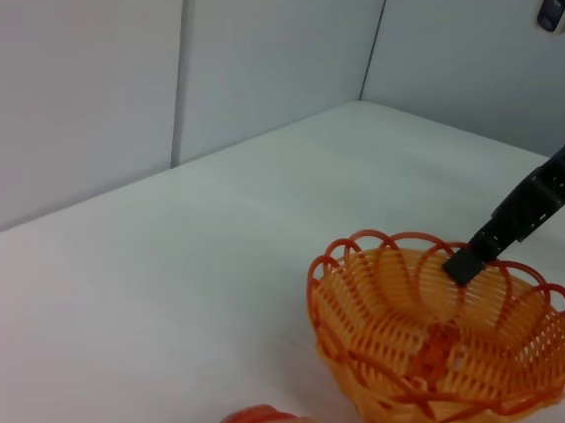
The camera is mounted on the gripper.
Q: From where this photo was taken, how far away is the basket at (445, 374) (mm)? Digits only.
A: 333
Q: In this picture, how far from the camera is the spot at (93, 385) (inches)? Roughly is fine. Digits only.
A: 12
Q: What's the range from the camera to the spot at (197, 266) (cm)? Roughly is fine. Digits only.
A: 41
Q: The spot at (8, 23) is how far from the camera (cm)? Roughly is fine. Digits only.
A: 34
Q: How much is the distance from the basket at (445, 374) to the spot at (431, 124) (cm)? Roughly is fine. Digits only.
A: 53
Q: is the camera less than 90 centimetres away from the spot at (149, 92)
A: Yes
